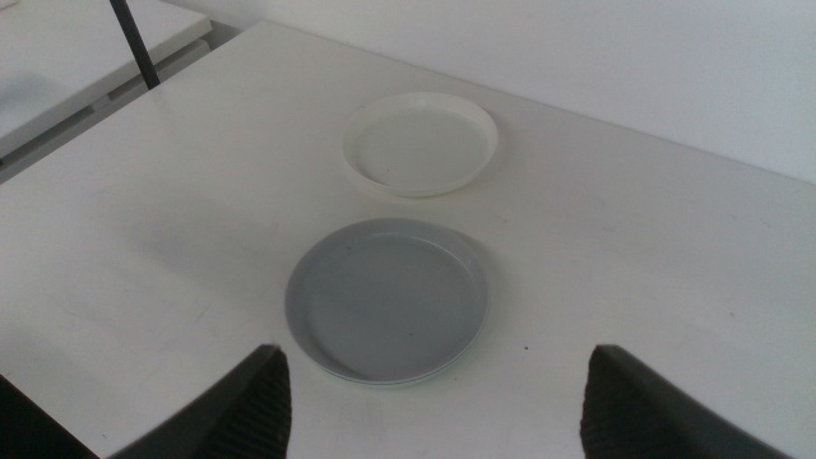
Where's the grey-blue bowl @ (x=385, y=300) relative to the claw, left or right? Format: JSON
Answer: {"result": "left"}
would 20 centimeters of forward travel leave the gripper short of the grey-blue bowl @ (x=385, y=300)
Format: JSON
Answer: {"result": true}
